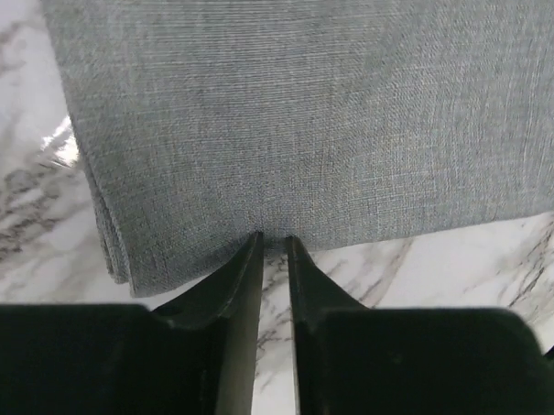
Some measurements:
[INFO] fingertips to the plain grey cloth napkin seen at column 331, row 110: 2.3 in.
